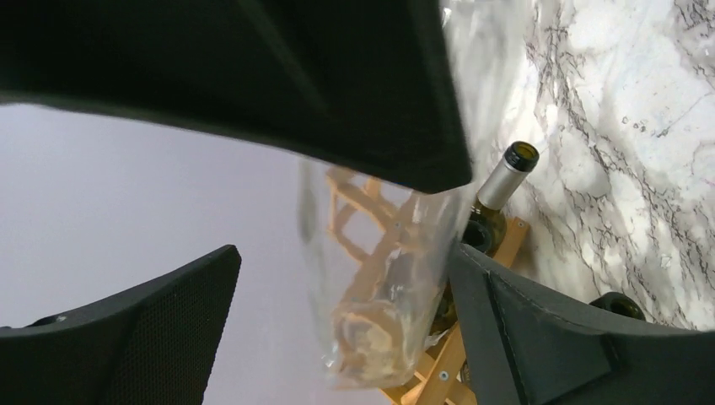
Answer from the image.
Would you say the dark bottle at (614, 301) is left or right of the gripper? right
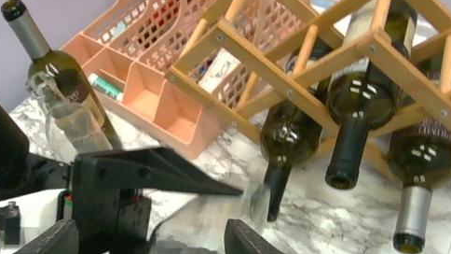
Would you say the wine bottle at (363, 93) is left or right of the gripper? right
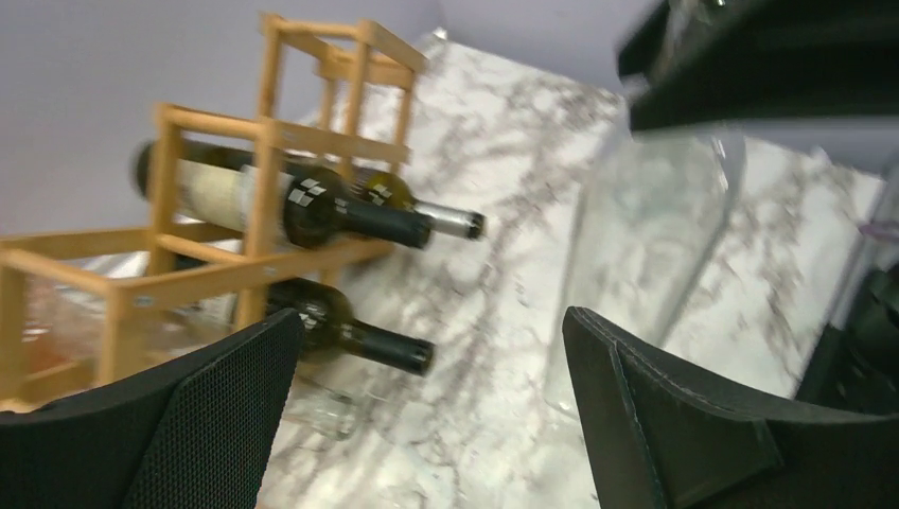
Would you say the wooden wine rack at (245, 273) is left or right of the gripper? left
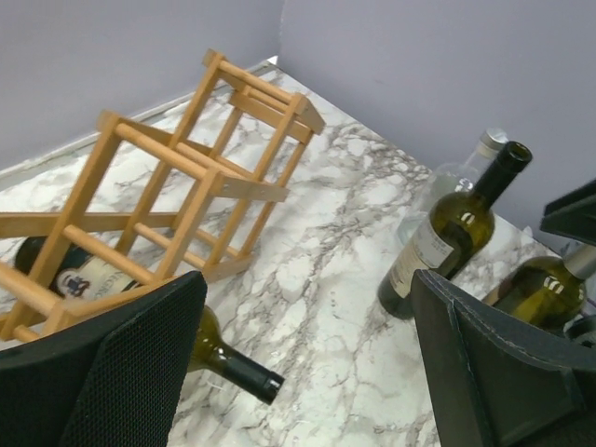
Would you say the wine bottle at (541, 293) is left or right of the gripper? right
